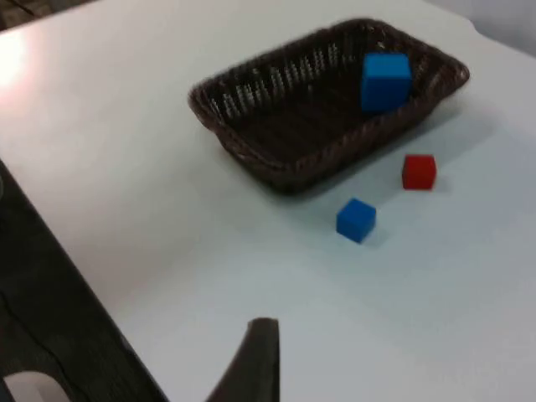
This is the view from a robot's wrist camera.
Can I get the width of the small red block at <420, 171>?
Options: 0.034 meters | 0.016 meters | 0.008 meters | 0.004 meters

0.034 meters

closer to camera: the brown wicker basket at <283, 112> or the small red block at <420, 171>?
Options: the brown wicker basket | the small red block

the small red block

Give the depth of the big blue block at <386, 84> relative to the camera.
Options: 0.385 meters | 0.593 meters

0.593 meters

